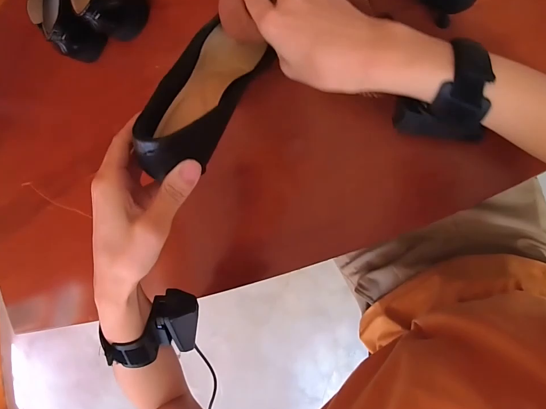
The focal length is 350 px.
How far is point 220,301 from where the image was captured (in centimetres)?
123.2

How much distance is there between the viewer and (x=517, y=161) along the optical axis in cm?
24.8

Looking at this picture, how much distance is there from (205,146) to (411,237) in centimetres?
35.8

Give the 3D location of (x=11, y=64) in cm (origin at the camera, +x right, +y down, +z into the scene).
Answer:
(-44.2, -22.5, 43.5)

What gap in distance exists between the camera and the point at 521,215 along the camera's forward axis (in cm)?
42.2

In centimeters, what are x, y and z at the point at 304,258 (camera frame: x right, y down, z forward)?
(3.1, 5.4, 34.8)

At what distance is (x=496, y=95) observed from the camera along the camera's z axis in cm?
17.4

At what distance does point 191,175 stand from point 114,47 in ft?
0.998

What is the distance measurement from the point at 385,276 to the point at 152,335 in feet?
1.099

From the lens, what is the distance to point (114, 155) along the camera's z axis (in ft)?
0.728

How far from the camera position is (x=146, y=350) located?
10.66 inches

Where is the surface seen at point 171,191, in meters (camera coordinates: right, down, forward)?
(-0.065, -0.008, 0.221)

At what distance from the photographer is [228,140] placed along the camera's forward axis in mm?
366

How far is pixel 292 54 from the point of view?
0.222 m

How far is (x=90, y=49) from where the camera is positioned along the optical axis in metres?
0.403

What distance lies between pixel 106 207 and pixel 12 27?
0.508 metres
